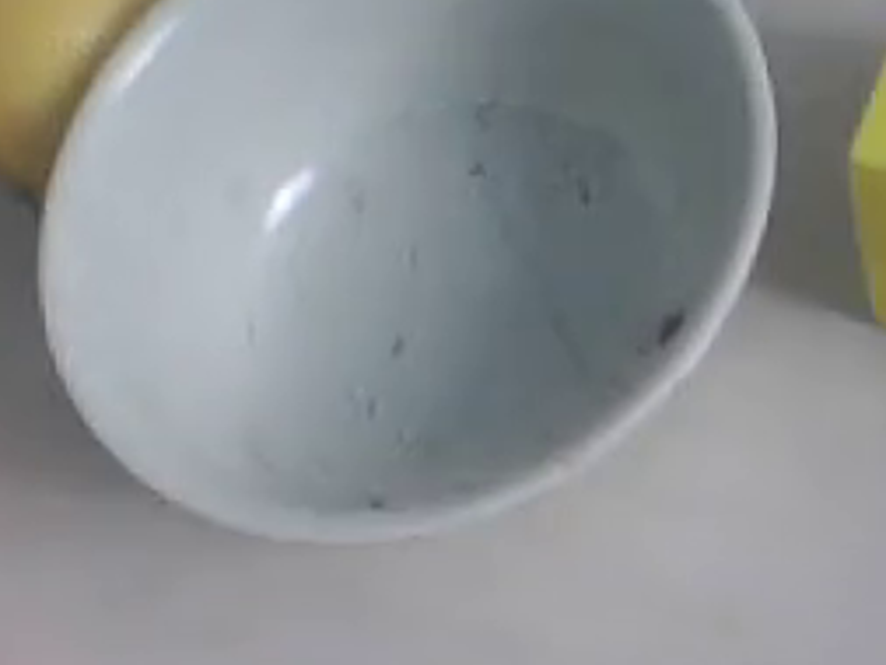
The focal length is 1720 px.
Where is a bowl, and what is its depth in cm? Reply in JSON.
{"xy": [407, 201], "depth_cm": 33.3}
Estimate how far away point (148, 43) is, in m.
0.314
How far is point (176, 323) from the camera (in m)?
0.320
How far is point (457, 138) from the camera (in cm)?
33.4
